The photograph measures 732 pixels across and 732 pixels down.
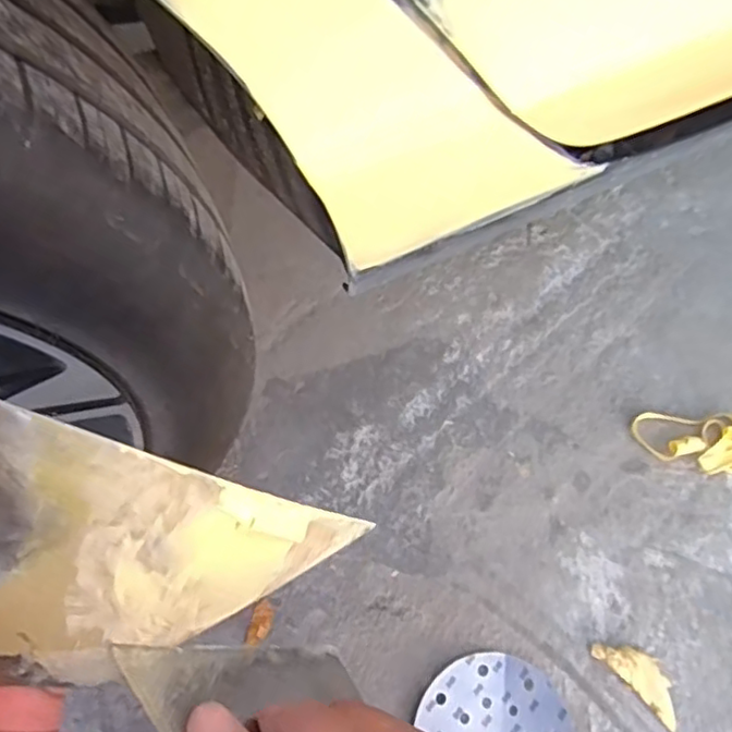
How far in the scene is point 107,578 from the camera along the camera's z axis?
0.204 metres

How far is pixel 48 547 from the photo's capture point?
0.596 ft

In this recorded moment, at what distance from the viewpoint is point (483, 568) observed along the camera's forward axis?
2.190 ft

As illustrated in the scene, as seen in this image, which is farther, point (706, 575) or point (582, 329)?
point (582, 329)

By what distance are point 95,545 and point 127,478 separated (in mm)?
28

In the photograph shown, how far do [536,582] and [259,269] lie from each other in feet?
1.438

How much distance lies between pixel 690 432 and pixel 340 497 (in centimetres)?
36.4

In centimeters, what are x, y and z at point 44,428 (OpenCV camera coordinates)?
(-7.2, 1.4, 15.5)

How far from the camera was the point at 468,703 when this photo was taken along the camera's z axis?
0.617 meters

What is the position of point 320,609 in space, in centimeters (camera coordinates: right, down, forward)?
(-4.3, 23.4, 65.9)

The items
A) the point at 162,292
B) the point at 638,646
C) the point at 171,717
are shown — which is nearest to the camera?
the point at 171,717

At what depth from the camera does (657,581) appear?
65.4cm

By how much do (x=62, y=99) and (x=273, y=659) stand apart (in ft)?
0.818

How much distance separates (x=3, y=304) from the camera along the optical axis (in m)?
0.303

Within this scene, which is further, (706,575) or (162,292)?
(706,575)

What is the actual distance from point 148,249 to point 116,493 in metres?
0.170

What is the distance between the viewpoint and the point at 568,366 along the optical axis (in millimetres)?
749

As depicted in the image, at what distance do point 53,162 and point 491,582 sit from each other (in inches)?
21.37

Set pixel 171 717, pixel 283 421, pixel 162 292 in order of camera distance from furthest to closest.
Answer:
pixel 283 421, pixel 162 292, pixel 171 717

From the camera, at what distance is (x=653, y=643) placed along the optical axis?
0.633 metres

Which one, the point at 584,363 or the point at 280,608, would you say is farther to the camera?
the point at 584,363

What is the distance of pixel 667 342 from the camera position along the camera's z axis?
75.7cm

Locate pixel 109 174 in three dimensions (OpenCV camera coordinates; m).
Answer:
(-0.108, -0.080, 0.293)
